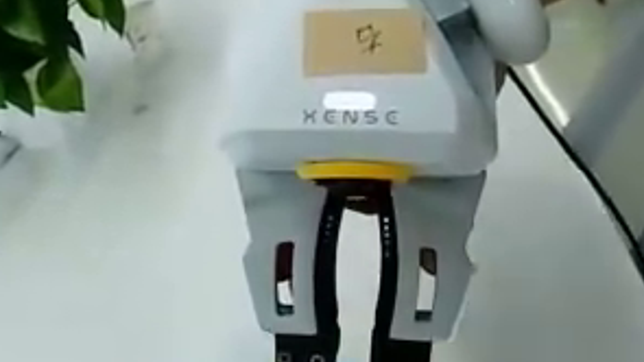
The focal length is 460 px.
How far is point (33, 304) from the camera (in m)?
0.378
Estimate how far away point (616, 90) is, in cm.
36.7
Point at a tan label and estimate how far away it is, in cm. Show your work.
Pixel: (346, 40)
Opposite edges: (304, 42), (426, 42)
Span in the image = 426 - 304 = 122 px
True span ≈ 2.6 cm
Depth = focal length * true span / span in the image = 460 * 2.6 / 122 = 9.8 cm
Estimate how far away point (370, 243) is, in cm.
37.8
